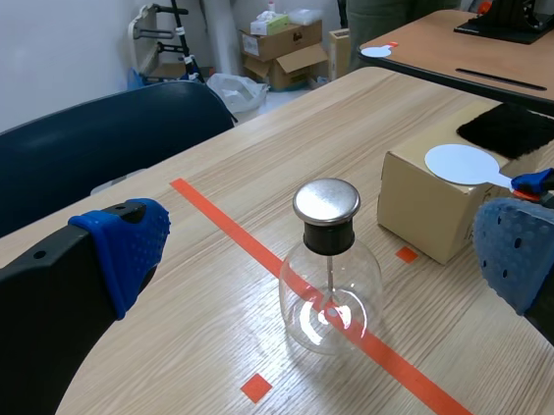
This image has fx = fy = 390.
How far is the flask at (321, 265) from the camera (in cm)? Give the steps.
Physical span ≈ 8.2 cm
Edges: (281, 267), (377, 264)
Span in pixels = sqrt((377 - 281)^2 + (267 - 264)^2) = 96 px
Depth = focal length * physical span / span in pixels = 390 * 8.2 / 96 = 33.3 cm
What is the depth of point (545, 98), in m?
0.678
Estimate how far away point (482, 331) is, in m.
0.357
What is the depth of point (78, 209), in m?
0.533
